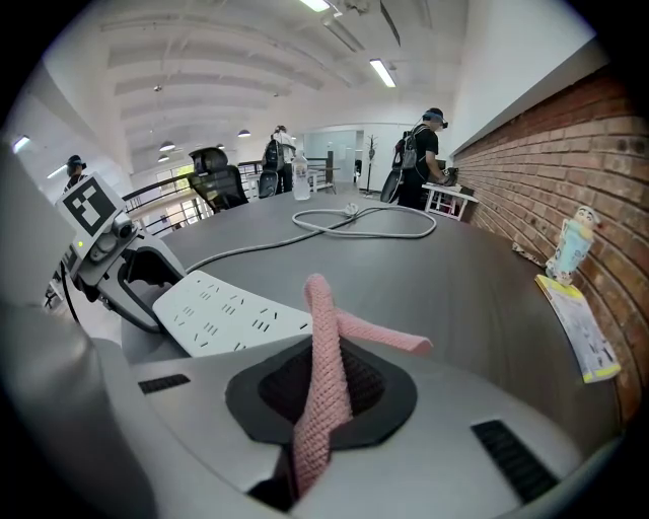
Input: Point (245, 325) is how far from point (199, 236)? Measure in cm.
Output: They're about 37.7 cm apart.
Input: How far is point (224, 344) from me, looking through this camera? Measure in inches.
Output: 4.0 in.
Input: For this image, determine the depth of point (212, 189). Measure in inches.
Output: Maybe 40.0 in.
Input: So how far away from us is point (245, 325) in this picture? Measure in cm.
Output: Maybe 11.9 cm.
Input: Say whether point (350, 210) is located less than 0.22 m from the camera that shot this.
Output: no
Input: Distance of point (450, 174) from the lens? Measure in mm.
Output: Its depth is about 2204 mm.
